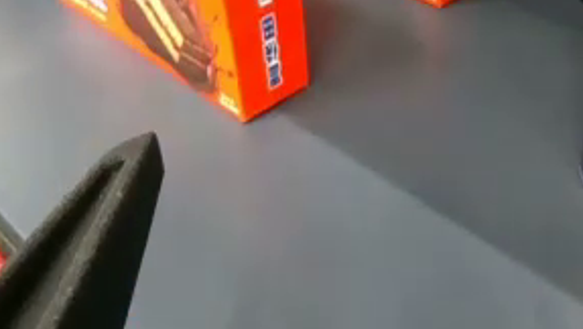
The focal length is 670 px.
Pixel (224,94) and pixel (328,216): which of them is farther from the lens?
pixel (224,94)
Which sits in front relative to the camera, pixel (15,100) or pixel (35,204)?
pixel (35,204)
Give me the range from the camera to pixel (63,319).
9.0 cm
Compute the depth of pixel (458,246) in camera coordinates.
27.2 cm
